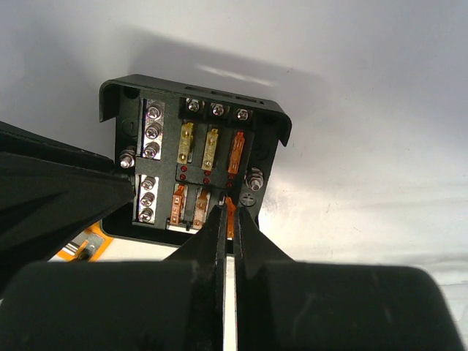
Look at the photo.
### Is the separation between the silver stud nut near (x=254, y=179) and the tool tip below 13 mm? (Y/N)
N

